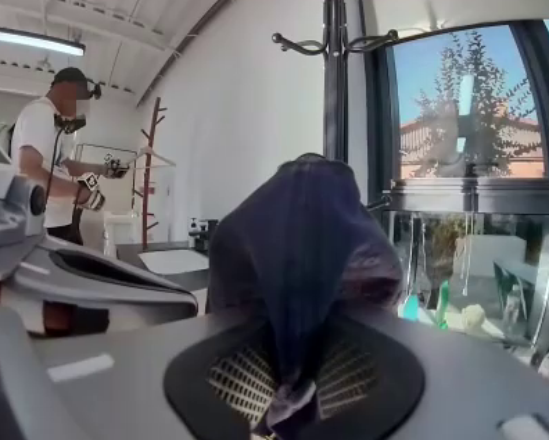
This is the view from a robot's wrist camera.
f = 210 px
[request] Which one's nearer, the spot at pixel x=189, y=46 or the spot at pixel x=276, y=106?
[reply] For the spot at pixel x=189, y=46 versus the spot at pixel x=276, y=106, closer to the camera is the spot at pixel x=276, y=106.
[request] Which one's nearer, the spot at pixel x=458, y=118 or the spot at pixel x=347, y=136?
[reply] For the spot at pixel x=458, y=118 versus the spot at pixel x=347, y=136, closer to the camera is the spot at pixel x=347, y=136.
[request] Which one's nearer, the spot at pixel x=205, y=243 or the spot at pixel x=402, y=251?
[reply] For the spot at pixel x=205, y=243 versus the spot at pixel x=402, y=251, closer to the camera is the spot at pixel x=402, y=251.
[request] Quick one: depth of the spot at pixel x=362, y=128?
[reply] As far as I can tell, the spot at pixel x=362, y=128 is 74.2 cm from the camera.
